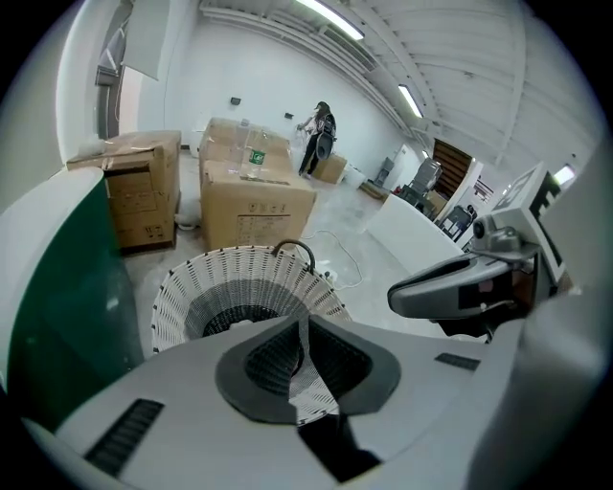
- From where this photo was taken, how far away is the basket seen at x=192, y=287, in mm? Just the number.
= 312
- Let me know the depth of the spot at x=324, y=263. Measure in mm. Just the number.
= 1070
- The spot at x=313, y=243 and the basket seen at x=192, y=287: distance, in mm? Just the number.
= 974
